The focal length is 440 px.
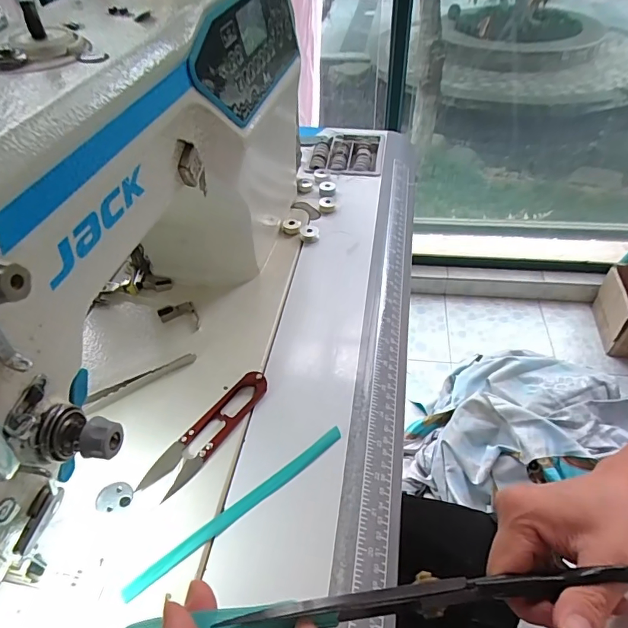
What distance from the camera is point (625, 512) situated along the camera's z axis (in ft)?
0.83

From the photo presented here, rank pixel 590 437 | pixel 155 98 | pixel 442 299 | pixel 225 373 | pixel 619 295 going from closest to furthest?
pixel 155 98
pixel 225 373
pixel 590 437
pixel 619 295
pixel 442 299

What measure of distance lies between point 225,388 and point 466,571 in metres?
0.35

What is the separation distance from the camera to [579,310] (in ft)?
4.88

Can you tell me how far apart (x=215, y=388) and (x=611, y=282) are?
142.4cm

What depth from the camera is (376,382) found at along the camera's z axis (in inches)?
14.01

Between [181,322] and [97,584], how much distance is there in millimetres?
212

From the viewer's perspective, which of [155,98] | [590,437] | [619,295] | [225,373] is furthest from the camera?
[619,295]

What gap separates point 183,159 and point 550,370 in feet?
3.69

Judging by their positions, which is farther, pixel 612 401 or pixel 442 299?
pixel 442 299

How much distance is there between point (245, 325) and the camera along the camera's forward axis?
0.41m

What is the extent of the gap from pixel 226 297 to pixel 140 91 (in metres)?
0.23

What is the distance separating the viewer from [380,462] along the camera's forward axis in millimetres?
311

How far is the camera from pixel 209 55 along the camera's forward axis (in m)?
0.28

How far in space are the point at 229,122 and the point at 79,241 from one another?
0.509ft

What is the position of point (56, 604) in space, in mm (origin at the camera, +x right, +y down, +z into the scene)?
(-149, 168, 241)

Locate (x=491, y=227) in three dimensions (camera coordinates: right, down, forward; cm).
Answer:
(58.1, -27.8, 148.8)

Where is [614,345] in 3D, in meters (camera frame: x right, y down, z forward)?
(0.870, 0.095, 1.295)

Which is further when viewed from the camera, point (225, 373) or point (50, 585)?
point (225, 373)

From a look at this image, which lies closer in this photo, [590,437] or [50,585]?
[50,585]

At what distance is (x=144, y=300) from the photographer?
420 mm

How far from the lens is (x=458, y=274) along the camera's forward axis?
152.4 centimetres

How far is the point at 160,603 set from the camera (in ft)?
0.79
